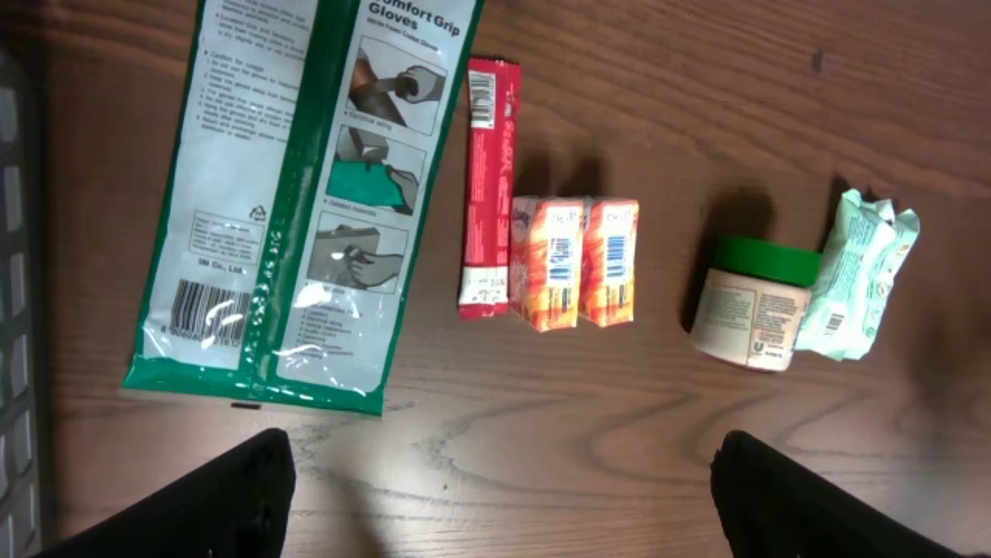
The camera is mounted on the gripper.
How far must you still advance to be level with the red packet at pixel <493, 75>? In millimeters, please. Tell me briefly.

Roughly 248 mm.

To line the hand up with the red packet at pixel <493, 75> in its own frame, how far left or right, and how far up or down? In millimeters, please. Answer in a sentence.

It's 3 mm left and 50 mm up.

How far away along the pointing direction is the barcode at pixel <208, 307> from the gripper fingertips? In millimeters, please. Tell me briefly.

About 162 mm, forward only.

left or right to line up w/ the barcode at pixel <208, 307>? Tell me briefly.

Left, as far as I can tell.

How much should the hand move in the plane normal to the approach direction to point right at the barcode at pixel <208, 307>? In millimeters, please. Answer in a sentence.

Shift 155 mm left and 59 mm down.

